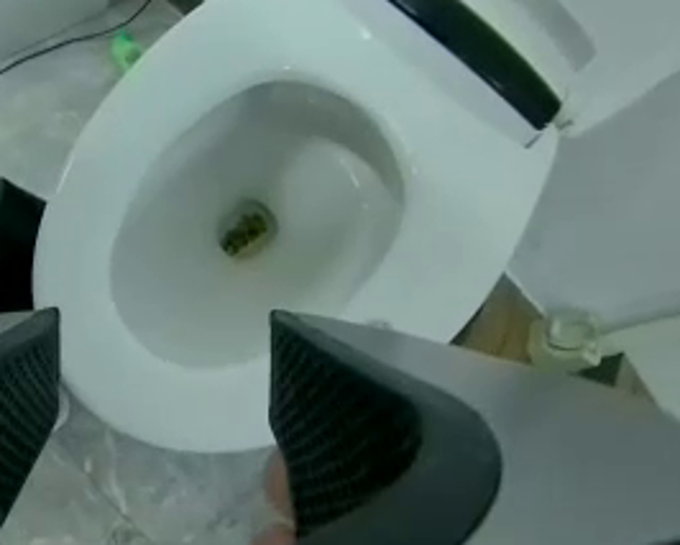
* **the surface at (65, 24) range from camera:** 63.6 centimeters.
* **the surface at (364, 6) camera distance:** 36.6 centimeters.
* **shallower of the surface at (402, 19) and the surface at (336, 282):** The surface at (402, 19).
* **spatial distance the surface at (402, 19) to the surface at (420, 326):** 30.0 centimeters.
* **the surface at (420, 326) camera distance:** 38.6 centimeters.
